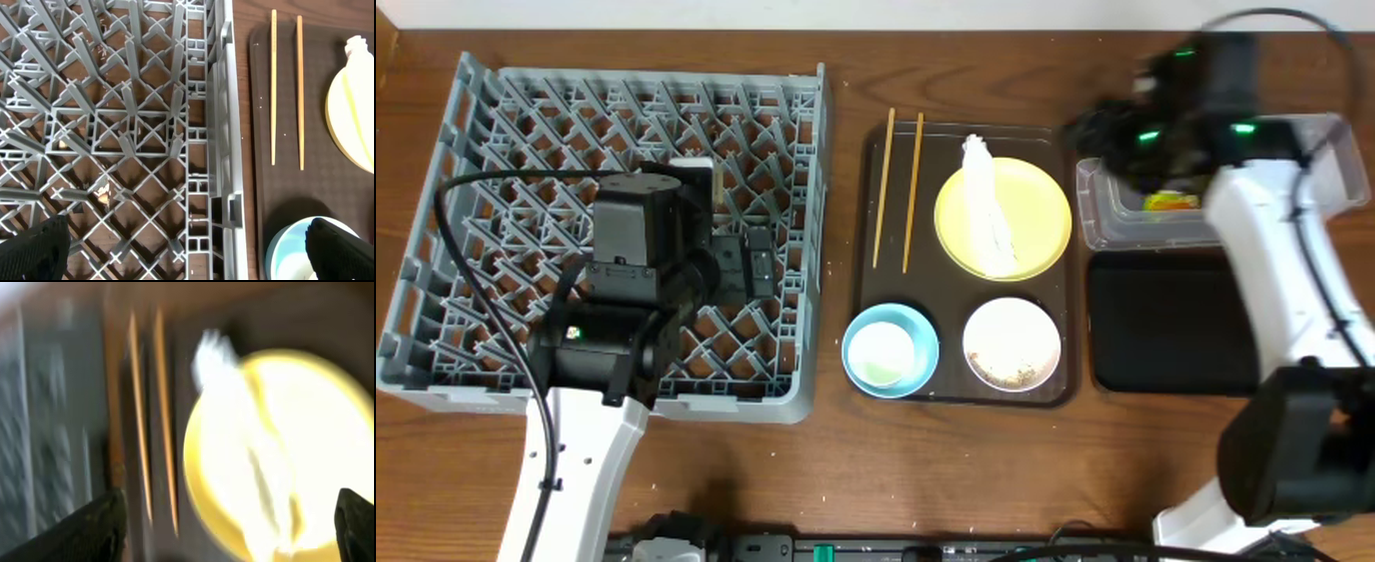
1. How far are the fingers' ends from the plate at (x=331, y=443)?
I estimate 16.8 cm.
